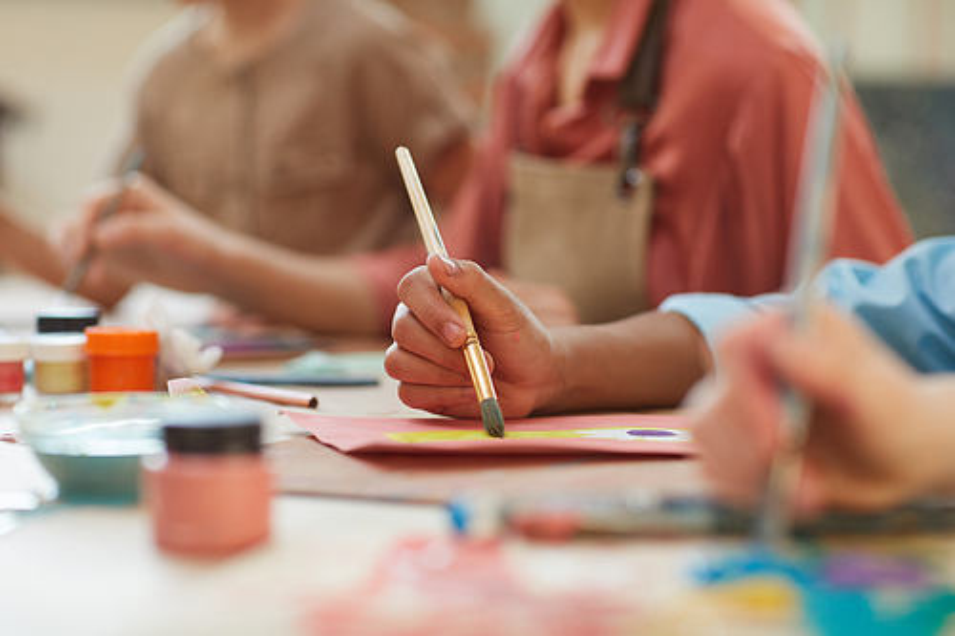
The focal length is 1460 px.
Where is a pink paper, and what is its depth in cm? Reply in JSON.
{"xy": [510, 444], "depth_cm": 75.5}
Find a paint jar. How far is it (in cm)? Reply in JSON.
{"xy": [209, 486], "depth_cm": 60.4}
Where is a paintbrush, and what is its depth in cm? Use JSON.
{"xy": [803, 277], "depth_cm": 56.9}
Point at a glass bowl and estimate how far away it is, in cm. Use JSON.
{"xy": [102, 438], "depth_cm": 71.0}
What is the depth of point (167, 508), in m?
0.61
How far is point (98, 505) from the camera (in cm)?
68.5
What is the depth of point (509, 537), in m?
0.62
